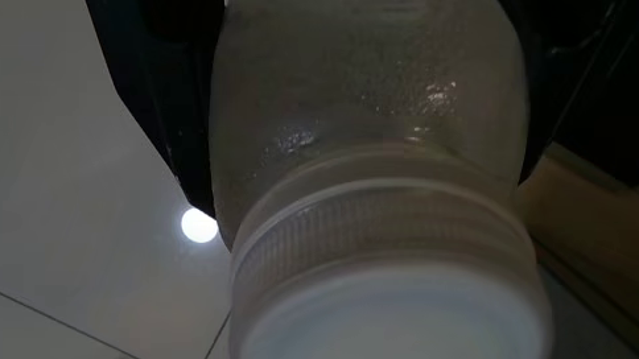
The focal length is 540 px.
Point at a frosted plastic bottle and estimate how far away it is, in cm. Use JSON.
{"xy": [391, 316], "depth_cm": 6.0}
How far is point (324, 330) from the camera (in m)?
0.062
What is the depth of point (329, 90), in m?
0.067
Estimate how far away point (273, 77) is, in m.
0.069
